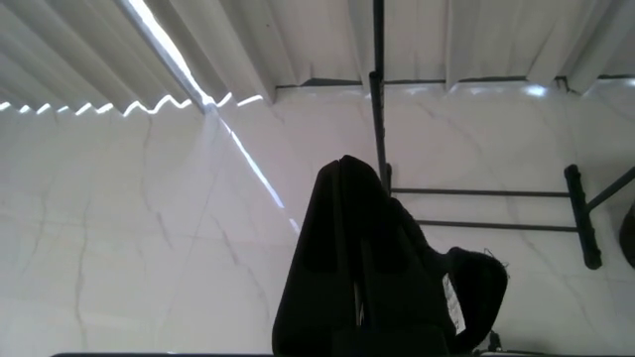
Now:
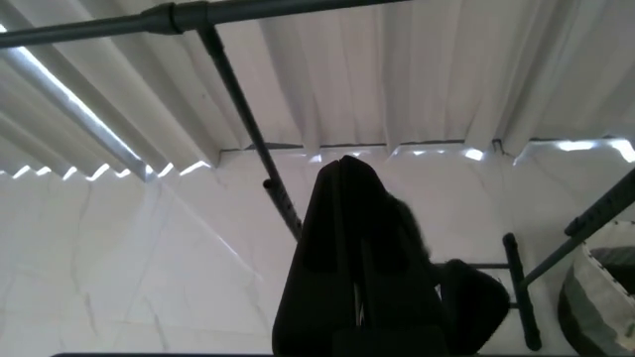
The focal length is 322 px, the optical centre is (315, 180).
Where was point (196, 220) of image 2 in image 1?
[257, 150]
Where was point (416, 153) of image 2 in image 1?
[474, 91]
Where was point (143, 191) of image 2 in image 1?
[202, 123]
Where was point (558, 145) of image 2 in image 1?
[629, 82]
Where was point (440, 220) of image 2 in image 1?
[499, 153]
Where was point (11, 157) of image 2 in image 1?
[75, 91]
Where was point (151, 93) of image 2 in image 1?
[223, 18]
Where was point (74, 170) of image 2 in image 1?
[136, 103]
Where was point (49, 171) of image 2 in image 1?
[110, 107]
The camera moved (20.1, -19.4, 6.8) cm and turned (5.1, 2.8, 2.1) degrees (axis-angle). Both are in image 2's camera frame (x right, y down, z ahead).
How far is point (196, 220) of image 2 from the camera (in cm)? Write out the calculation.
Same point in image 1: (257, 150)
Lens distortion: small
With the camera's turn undone = (257, 150) rotated by (-5.1, -2.8, -2.1) degrees = (240, 181)
Disparity in x = 240 − 196 = 44 px
Pixels from centre = 240 − 315 = -75 px
Depth = (focal length × move right − pixels from centre × move ahead) / disparity = (322 × 20.1 − (-75) × 6.8) / 44 = (6472.2 − (-510)) / 44 = 6982.2 / 44 = 158.7 cm
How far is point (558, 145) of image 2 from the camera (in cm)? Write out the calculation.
Same point in image 1: (629, 82)
Lens distortion: small
With the camera's turn undone = (629, 82) rotated by (-5.1, -2.8, -2.1) degrees = (590, 106)
Disparity in y = 106 − 145 = -39 px
Pixels from centre = 106 − 180 = -74 px
Depth = (focal length × move down − pixels from centre × move ahead) / disparity = (322 × (-19.4) − (-74) × 6.8) / (-39) = (-6246.8 − (-503.2)) / (-39) = -5743.6 / (-39) = 147.3 cm
